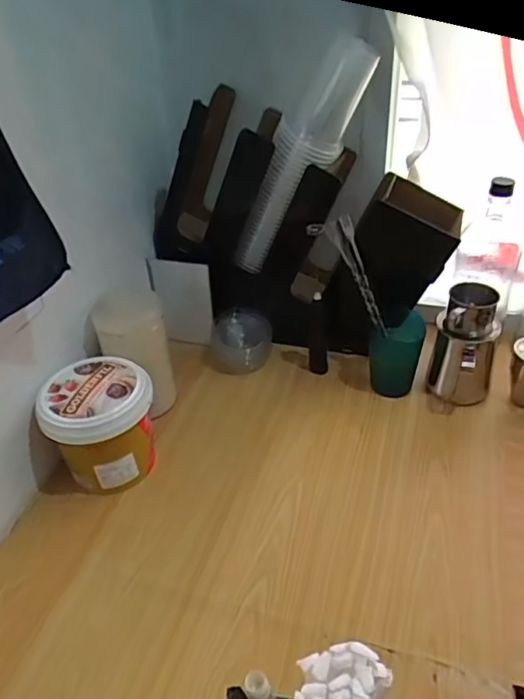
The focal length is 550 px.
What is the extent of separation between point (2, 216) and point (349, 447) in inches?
19.13

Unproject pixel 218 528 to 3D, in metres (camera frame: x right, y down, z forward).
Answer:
(-0.052, 0.213, 0.661)

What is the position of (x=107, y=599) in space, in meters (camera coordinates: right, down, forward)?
(-0.159, 0.257, 0.571)

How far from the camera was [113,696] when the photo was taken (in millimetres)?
514

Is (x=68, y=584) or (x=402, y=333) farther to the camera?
(x=402, y=333)

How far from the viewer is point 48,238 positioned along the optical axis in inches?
21.46

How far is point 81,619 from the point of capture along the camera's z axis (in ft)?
1.82

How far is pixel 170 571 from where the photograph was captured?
1.998 ft

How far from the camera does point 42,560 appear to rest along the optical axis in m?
0.62

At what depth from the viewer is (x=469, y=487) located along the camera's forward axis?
0.67 meters

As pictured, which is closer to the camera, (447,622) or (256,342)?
(447,622)

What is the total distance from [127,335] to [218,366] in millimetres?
213

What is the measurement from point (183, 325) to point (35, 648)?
481 mm

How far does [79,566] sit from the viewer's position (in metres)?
0.60

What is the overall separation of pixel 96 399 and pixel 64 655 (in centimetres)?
25.8

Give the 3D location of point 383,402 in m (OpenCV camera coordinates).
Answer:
(0.173, 0.074, 0.787)

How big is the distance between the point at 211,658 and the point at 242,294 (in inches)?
20.01

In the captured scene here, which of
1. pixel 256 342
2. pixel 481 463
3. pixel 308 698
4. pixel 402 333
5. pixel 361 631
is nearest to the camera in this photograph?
pixel 308 698

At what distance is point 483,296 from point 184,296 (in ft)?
1.42

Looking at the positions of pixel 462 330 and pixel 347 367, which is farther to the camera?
pixel 347 367

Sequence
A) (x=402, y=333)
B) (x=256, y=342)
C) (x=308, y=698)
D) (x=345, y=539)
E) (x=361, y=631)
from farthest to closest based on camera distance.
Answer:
1. (x=256, y=342)
2. (x=402, y=333)
3. (x=345, y=539)
4. (x=361, y=631)
5. (x=308, y=698)

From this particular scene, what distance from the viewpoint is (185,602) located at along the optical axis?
57.9cm

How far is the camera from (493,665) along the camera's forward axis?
50.3 centimetres
